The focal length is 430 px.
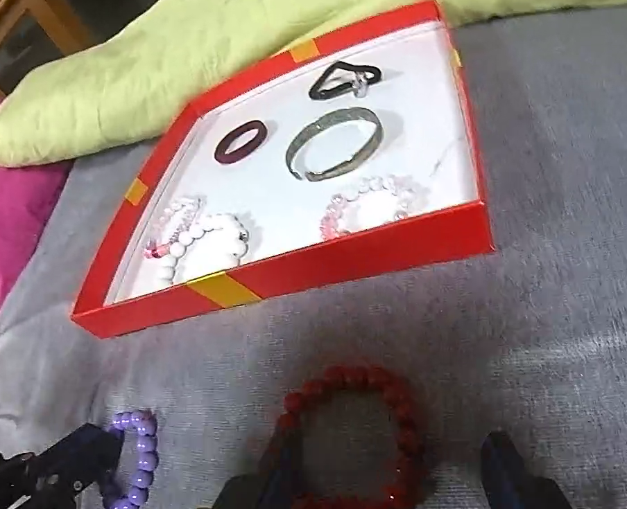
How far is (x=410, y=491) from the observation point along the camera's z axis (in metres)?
0.12

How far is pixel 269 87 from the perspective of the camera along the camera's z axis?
0.39 m

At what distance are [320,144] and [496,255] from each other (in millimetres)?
147

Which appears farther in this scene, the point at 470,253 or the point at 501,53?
the point at 501,53

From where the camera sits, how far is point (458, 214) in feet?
0.49

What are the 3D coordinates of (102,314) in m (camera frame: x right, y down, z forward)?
(-0.133, 0.031, 0.242)

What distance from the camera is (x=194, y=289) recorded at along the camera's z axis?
0.21m

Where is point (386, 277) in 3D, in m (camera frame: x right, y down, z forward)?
(0.032, 0.010, 0.183)

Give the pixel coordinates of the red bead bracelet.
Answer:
(356, 449)

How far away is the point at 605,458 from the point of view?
9.6cm

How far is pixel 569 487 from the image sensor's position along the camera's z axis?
0.317ft

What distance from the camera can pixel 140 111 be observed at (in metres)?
0.43

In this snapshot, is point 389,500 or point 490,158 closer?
point 389,500

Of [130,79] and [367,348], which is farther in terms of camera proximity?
[130,79]

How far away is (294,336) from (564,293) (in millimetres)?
115

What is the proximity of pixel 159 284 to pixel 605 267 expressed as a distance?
24.8 cm

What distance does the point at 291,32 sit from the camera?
372 mm

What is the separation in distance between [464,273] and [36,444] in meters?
0.32
